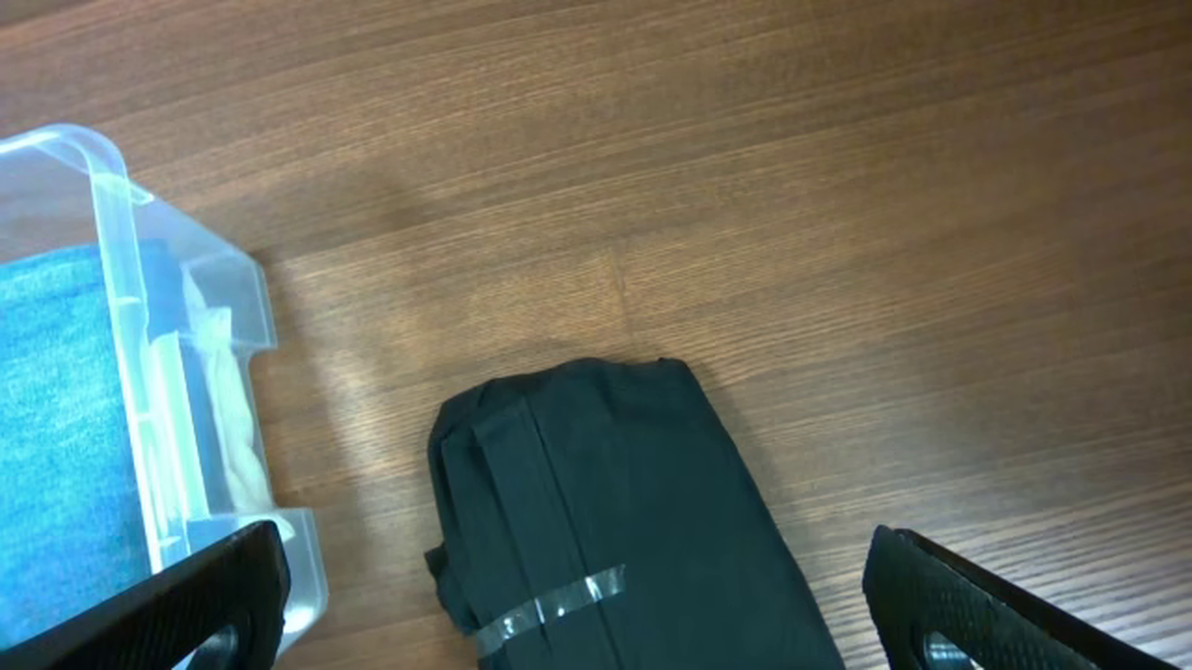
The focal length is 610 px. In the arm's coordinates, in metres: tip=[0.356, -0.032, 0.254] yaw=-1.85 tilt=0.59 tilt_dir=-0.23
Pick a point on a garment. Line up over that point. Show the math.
Garment: at (589, 475)
Spot straight below the gripper: (607, 467)
Error right in the picture ≈ -0.008 m
Error up in the picture ≈ -0.004 m
Picture right, in the arm's axes = (cos(yaw), sin(yaw)) = (cos(-1.85), sin(-1.85)) = (-0.276, -0.961)
Picture up, in the arm's axes = (-sin(yaw), cos(yaw)) = (0.961, -0.276)
Move = error right × picture right + error up × picture up = -0.008 × (-0.276, -0.961) + (-0.004) × (0.961, -0.276) = (-0.002, 0.009) m
New position = tip + move = (0.356, -0.032) + (-0.002, 0.009) = (0.354, -0.023) m
Length of the move = √((-0.002)² + 0.009²) = 0.009 m
Lined up before the move (within 0.02 m)? 0.009 < 0.02, so yes
